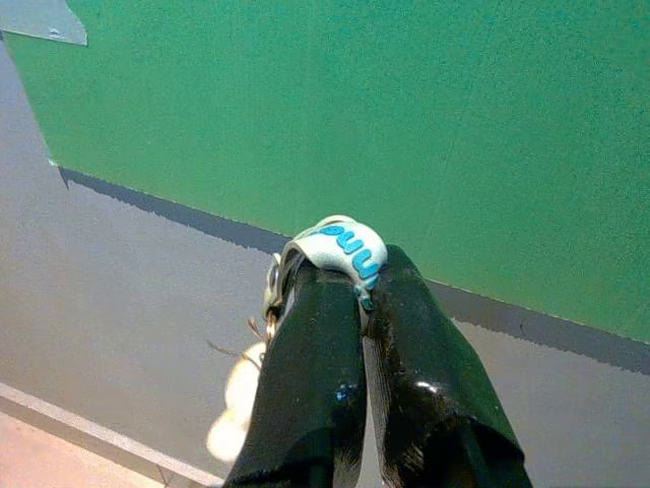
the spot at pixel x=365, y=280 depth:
7.9 centimeters
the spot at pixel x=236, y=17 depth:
21.7 centimeters
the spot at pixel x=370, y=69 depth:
20.8 centimeters
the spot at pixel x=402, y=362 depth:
6.2 centimeters
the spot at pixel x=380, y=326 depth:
7.1 centimeters
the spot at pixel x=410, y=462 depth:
6.2 centimeters
